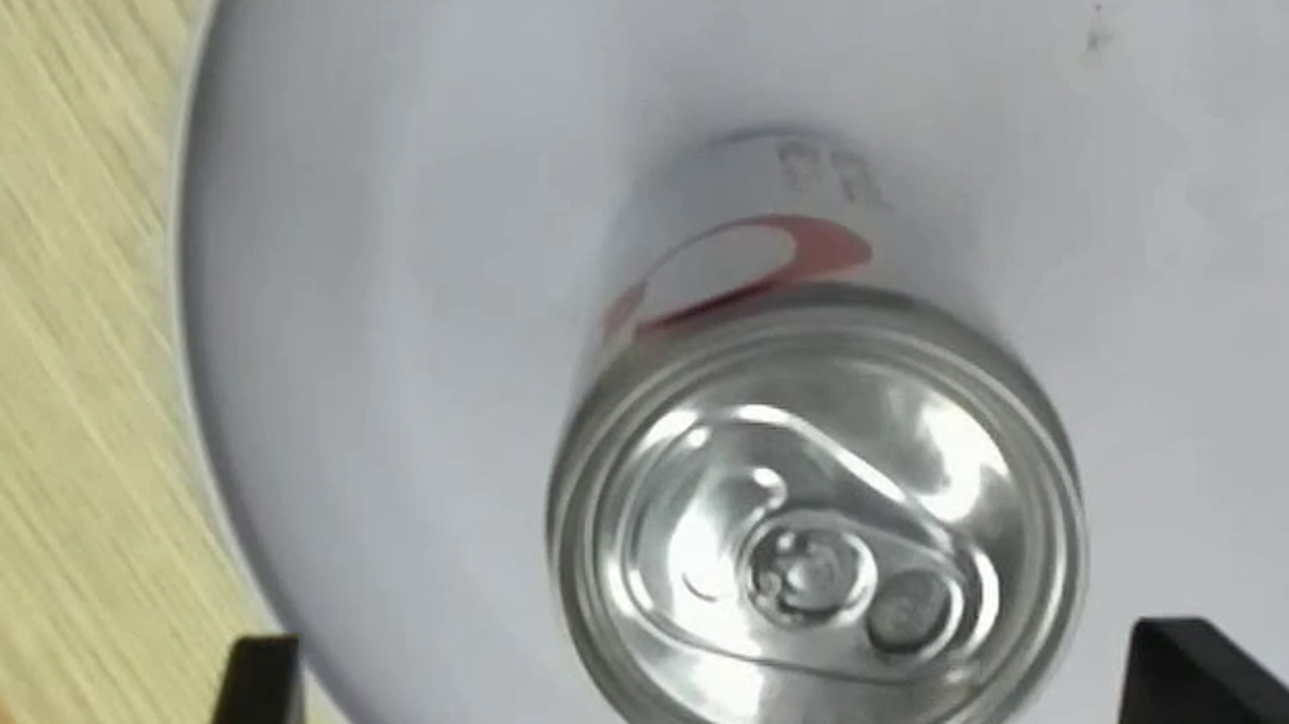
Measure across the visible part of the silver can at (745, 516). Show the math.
Physical span ≈ 5.3 cm
Edges: (577, 649), (978, 334)
Span in the image = √((978 − 577)² + (649 − 334)²) = 510 px
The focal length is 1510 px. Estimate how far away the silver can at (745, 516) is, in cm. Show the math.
Depth = focal length × physical span ÷ span in the image = 1510 × 5.3 ÷ 510 = 15.7 cm
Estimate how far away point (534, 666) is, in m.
0.28
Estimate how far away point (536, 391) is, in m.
0.26
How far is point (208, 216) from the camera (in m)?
0.25
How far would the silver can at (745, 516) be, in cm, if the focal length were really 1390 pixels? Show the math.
Depth = focal length × physical span ÷ span in the image = 1390 × 5.3 ÷ 510 = 14.4 cm
